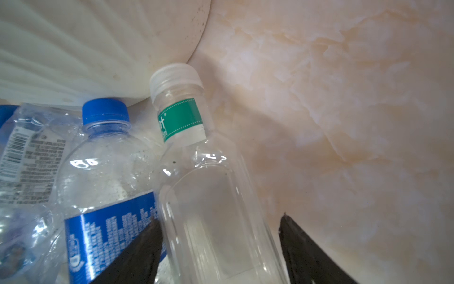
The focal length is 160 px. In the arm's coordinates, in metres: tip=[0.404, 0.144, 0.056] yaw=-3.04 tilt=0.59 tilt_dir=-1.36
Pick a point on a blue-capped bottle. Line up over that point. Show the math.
Blue-capped bottle: pixel (106, 199)
Where the gripper would land: (222, 203)
Offset right in the image ≈ -0.065 m
Offset up in the image ≈ 0.015 m
Image right, in the arm's axes = (cos(yaw), sin(yaw)) = (cos(-3.04), sin(-3.04)) = (-0.995, -0.101)
Image up, in the arm's axes = (-sin(yaw), cos(yaw)) = (0.101, -0.995)
Move = offset right × image right + offset up × image up = -0.065 × (-0.995, -0.101) + 0.015 × (0.101, -0.995) = (0.066, -0.008) m
New position = tip + move = (0.404, 0.144) + (0.066, -0.008) = (0.470, 0.136) m
Length of the move = √(0.066² + (-0.008)²) = 0.066 m
Lined up to begin with (within 0.02 m)? 0.066 ≥ 0.02, so no
